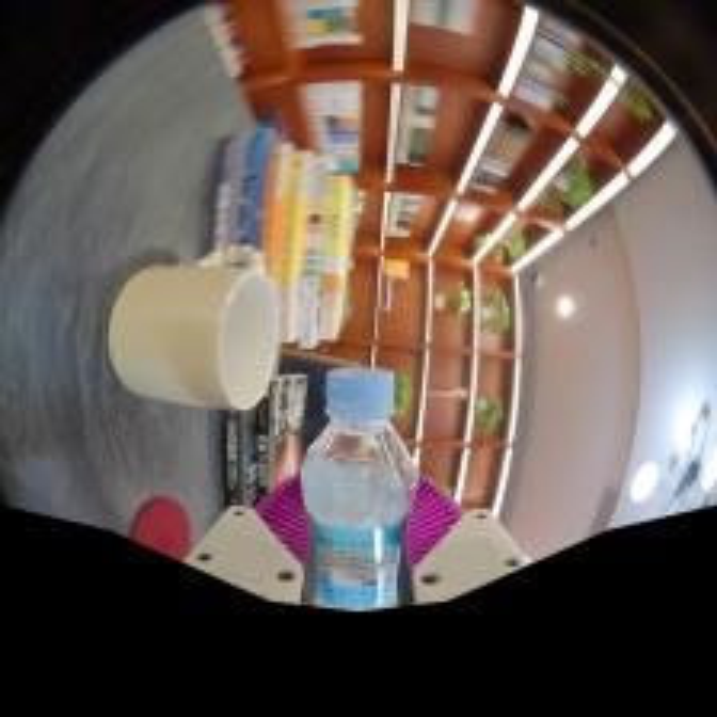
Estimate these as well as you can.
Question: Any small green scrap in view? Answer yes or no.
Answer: No.

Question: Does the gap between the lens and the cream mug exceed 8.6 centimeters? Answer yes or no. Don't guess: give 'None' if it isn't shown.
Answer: Yes.

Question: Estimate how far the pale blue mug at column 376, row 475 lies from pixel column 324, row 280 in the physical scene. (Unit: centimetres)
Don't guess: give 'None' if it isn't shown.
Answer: None

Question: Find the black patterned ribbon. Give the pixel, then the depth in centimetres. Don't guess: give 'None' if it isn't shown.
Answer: None

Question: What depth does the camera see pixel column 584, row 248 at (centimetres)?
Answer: About 154.9 centimeters.

